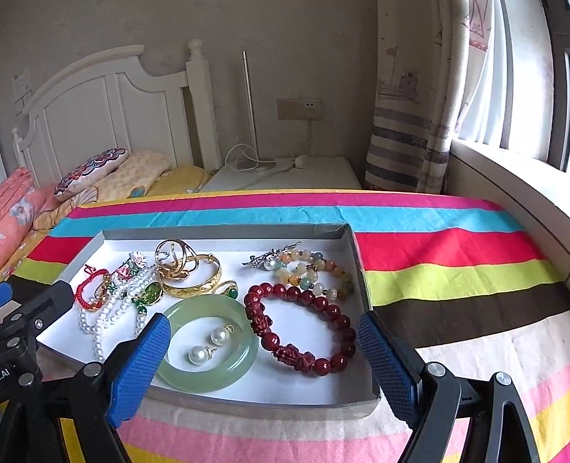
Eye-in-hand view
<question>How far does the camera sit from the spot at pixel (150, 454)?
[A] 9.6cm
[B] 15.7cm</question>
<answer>A</answer>
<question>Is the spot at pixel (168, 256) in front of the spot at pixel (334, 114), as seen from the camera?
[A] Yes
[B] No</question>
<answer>A</answer>
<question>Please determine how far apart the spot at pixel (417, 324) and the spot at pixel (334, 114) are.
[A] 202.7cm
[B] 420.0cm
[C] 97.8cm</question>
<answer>C</answer>
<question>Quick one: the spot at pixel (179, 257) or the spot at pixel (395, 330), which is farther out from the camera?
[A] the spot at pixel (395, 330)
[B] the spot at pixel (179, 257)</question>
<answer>B</answer>
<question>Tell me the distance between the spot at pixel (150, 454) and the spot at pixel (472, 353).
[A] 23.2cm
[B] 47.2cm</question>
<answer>A</answer>
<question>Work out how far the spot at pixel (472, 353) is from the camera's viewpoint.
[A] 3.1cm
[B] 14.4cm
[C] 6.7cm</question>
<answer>B</answer>
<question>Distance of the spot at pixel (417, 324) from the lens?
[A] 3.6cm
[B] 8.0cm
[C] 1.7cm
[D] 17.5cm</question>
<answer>D</answer>
